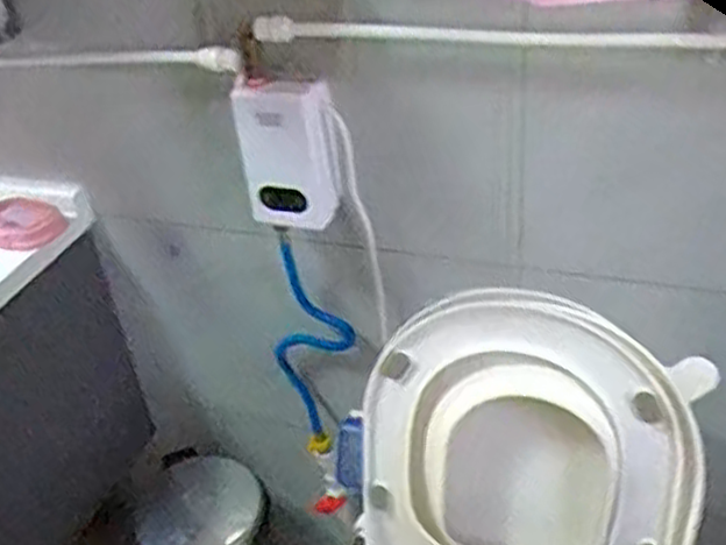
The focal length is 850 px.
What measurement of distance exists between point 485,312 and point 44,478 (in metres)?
1.022

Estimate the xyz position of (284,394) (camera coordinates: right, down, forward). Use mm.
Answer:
(-126, 195, 1356)

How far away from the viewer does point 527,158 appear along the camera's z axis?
1020 mm

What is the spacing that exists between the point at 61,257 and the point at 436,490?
2.026ft

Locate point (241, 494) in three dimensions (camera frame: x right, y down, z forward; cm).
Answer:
(-20.1, 36.7, 139.7)

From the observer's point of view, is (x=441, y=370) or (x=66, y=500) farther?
(x=66, y=500)

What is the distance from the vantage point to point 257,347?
1.346m

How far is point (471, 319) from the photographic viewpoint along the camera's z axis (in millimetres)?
911

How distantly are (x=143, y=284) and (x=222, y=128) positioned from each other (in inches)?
15.65

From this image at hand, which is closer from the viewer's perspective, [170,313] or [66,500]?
[170,313]

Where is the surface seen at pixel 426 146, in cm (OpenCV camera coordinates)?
(7.8, -15.7, 105.5)

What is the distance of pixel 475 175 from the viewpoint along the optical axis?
105.7 centimetres

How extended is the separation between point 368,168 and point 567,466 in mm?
435

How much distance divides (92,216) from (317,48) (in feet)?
1.525

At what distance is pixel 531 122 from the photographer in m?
0.991

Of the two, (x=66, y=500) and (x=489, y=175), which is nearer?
(x=489, y=175)

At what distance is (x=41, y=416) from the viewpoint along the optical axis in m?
1.385

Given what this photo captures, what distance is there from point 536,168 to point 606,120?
0.099 meters

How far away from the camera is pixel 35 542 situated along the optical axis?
165.5 cm

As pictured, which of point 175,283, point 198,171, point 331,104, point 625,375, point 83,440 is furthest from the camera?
point 83,440

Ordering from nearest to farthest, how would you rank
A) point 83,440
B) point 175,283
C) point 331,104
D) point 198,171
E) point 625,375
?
1. point 625,375
2. point 331,104
3. point 198,171
4. point 175,283
5. point 83,440

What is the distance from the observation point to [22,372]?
1268mm

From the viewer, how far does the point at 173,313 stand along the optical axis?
137.2cm
